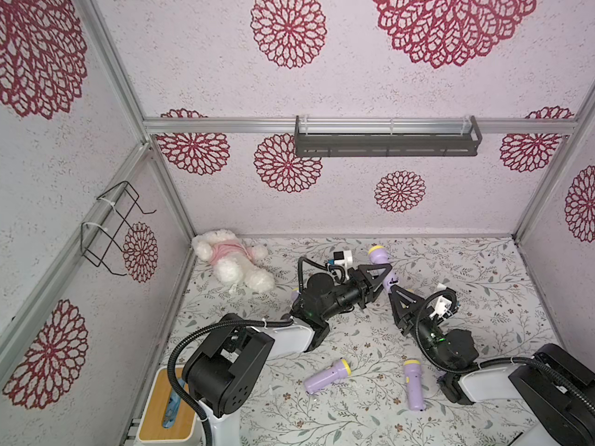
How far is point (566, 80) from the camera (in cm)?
86.9
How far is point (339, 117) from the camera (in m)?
0.943
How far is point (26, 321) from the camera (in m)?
0.585
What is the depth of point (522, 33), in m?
0.794
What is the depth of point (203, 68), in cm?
84.3
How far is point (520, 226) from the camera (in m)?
1.231
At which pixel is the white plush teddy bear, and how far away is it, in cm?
(233, 262), 93.2 cm
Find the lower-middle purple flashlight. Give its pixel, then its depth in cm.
(412, 368), 88.9 cm
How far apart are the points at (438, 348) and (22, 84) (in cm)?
90.0
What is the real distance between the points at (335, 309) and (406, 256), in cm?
49.4
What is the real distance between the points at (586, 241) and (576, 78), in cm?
42.2
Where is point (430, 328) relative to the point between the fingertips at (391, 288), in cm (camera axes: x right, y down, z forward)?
7.6, 8.2, -6.0
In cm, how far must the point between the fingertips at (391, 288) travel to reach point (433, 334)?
14.1
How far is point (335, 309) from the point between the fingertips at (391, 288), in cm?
14.1
